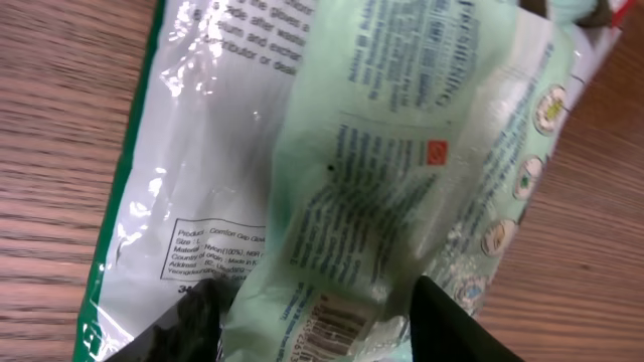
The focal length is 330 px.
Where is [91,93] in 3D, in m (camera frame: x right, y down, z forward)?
(-0.057, -0.022, 0.080)

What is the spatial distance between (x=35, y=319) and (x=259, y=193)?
0.077 metres

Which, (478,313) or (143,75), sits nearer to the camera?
(143,75)

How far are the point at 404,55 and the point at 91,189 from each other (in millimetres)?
86

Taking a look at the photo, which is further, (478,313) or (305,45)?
(478,313)

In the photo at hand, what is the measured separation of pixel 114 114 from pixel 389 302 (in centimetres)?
8.5

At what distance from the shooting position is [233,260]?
8.0 cm

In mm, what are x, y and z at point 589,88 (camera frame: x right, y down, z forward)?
(105, -36, 127)

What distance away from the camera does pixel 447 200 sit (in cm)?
8.1

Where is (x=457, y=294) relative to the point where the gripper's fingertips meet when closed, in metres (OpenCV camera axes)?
(0.042, 0.000, 0.003)

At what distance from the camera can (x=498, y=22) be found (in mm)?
71

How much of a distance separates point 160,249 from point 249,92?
0.041 metres

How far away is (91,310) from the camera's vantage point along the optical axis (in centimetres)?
7.7

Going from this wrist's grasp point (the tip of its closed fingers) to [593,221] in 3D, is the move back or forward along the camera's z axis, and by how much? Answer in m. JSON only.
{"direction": "forward", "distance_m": 0.058}

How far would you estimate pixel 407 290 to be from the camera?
0.275 ft

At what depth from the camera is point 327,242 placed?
7.4cm

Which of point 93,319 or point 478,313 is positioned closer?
point 93,319

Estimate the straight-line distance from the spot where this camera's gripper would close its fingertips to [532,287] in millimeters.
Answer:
118

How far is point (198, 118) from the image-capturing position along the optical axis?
70 mm

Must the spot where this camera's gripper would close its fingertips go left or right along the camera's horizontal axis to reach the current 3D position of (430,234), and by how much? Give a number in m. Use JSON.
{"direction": "right", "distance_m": 0.028}

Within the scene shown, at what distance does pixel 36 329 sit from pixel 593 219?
22.0 cm

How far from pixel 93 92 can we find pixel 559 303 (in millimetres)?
214

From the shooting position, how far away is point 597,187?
0.146m

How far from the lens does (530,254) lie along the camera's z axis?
0.147 m

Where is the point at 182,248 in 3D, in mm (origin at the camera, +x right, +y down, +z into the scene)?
(-32, 15, 74)
